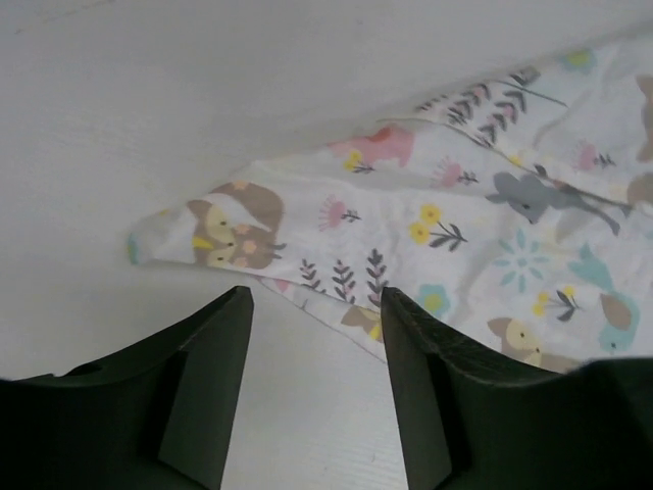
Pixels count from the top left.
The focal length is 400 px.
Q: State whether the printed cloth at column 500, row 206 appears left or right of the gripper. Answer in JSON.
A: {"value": "right"}
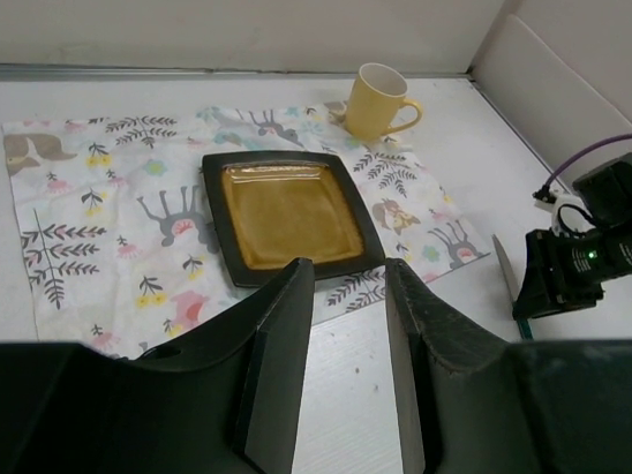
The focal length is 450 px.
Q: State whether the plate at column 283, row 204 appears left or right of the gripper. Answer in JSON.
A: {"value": "left"}
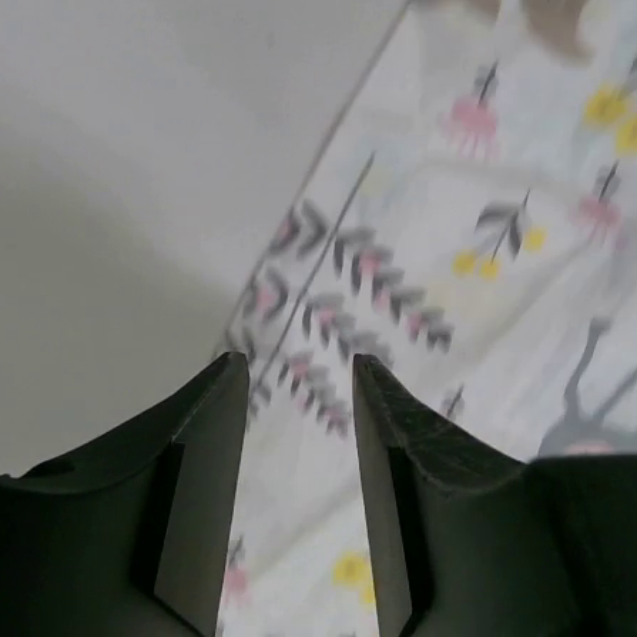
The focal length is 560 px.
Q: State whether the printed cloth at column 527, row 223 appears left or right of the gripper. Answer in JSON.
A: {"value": "right"}
